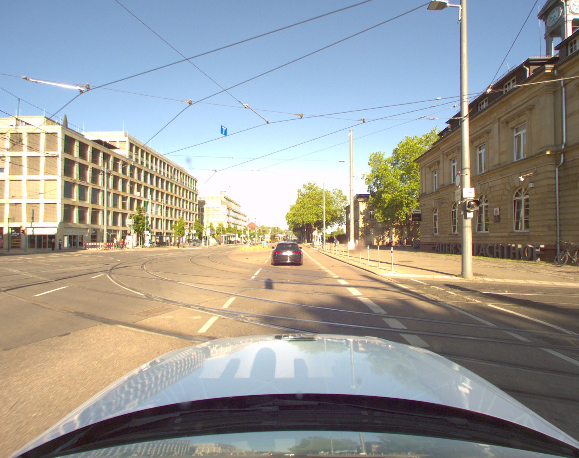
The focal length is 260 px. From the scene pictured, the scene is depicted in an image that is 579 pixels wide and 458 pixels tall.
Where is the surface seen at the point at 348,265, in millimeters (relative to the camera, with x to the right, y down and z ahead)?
(3492, 2144, 15456)

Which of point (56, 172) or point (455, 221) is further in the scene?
point (56, 172)

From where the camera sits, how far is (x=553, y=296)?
6421 millimetres

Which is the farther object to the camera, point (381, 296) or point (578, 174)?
point (578, 174)

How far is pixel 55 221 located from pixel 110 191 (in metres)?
13.0

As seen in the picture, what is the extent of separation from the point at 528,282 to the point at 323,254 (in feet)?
64.5

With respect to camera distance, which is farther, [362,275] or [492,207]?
[492,207]

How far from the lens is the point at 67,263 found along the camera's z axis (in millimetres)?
17956

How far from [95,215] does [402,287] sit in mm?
57796

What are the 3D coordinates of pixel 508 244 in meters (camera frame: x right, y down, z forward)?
(13.50, 0.96, 15.97)

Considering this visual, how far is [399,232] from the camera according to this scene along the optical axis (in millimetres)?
56405

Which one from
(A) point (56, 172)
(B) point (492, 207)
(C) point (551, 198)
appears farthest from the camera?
(A) point (56, 172)

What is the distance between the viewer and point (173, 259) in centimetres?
2133

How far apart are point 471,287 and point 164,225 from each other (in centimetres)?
7854

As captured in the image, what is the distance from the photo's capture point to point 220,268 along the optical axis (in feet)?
44.8

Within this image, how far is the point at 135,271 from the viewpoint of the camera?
41.8 feet

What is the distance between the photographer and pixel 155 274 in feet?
38.1

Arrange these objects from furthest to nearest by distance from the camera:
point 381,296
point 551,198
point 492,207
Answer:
point 492,207, point 551,198, point 381,296

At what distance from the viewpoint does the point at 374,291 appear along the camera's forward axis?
23.8ft

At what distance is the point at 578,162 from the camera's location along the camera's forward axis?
12956 mm

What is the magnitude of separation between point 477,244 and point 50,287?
23790 mm

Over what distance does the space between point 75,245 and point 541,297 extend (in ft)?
221

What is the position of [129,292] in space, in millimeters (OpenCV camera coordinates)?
(-4661, 1832, 7646)
